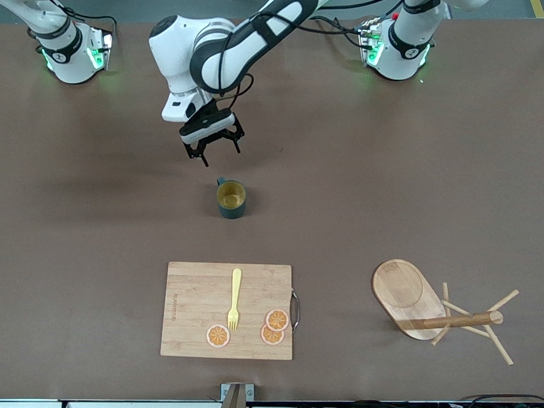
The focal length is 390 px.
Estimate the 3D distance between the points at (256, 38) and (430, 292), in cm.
78.1
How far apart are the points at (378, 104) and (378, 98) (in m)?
0.026
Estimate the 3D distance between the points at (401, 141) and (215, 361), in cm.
83.4
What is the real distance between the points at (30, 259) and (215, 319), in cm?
54.0
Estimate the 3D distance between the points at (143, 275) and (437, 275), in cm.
78.8
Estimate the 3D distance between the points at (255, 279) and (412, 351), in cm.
42.9
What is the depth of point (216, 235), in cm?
110.4
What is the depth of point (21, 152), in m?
1.207
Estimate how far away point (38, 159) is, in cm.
119.9
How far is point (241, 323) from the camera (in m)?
1.003
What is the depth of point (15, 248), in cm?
110.2
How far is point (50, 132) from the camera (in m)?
1.233
